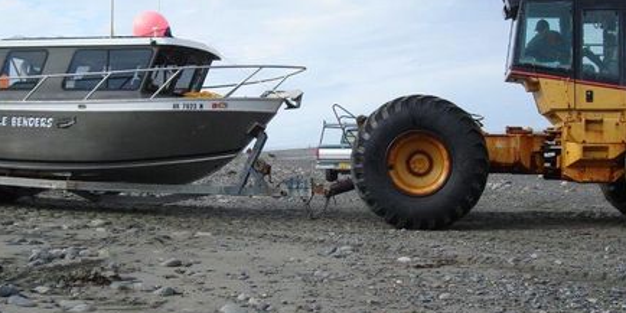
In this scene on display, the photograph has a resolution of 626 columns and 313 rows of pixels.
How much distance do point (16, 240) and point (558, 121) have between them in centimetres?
627

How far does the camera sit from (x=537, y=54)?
9.83m

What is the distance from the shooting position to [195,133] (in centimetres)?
1088

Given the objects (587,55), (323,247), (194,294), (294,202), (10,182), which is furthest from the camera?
(294,202)

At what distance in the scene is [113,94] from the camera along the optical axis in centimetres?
1112

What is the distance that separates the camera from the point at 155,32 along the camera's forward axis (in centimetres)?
1160

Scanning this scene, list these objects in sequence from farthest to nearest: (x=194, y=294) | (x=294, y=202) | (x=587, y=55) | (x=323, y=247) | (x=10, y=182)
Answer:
(x=294, y=202)
(x=10, y=182)
(x=587, y=55)
(x=323, y=247)
(x=194, y=294)

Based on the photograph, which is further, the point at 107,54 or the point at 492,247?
the point at 107,54

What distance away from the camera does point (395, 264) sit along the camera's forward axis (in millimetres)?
7145

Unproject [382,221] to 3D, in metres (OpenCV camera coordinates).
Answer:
(0.88, 0.82, 10.48)

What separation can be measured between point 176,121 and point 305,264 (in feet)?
13.8

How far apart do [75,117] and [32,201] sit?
3.14 metres

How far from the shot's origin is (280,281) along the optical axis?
6.38 metres

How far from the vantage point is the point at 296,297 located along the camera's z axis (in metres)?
5.79

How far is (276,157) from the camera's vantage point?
4293 centimetres

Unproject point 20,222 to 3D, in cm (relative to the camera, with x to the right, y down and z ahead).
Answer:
(-356, 81, 1017)

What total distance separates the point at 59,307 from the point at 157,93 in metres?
5.86

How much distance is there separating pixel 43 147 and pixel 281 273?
572 centimetres

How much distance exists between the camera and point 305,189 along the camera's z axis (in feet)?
35.4

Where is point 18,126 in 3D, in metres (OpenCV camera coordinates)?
(-4.00, -0.41, 11.31)

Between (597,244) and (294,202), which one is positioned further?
(294,202)

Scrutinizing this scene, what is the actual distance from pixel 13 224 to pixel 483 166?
5588mm

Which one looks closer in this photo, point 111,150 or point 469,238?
point 469,238
